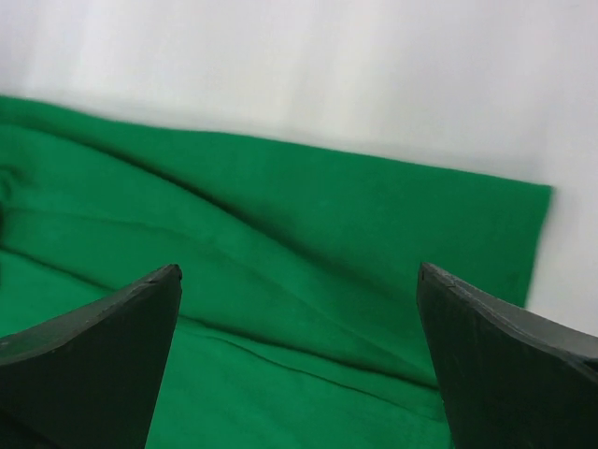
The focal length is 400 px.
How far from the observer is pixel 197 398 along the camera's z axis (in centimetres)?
24.9

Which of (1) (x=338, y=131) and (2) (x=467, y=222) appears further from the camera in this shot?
(1) (x=338, y=131)

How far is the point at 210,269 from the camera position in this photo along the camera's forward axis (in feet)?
0.835

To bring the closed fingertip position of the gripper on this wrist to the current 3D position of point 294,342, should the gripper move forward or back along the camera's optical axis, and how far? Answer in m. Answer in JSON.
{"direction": "forward", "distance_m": 0.085}

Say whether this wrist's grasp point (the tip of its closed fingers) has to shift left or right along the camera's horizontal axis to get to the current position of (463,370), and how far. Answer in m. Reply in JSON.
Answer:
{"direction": "right", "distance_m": 0.044}

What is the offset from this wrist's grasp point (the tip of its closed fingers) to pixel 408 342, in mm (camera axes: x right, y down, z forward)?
(59, 46, 66)

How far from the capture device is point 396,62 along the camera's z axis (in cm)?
23.4

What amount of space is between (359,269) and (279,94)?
12.0 cm

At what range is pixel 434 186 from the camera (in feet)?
0.720

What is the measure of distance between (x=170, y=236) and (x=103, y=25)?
17.8 centimetres

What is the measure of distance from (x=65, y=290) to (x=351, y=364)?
209 mm

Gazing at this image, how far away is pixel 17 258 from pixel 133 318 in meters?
0.261

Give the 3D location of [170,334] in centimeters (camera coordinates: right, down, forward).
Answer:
(-4.4, 3.7, 13.7)

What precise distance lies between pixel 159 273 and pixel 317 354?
12.9cm

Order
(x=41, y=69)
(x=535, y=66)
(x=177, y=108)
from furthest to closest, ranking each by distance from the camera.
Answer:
(x=41, y=69) > (x=177, y=108) > (x=535, y=66)

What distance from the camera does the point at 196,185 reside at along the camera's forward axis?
262 millimetres

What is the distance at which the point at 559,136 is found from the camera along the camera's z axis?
0.204m

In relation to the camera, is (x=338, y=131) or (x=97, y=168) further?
(x=97, y=168)

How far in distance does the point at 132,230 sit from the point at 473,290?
0.755 ft

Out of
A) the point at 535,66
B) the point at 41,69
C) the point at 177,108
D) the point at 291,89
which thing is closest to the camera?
the point at 535,66

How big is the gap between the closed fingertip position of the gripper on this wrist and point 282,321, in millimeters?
97

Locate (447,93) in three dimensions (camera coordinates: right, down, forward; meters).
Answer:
(0.082, -0.073, 0.223)

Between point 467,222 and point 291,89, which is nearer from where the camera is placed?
point 467,222

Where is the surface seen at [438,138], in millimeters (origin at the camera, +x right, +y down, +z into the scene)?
(77, -47, 222)

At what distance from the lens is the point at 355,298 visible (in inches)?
8.89

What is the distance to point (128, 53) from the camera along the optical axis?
297 millimetres

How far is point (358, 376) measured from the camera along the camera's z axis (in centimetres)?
22.1
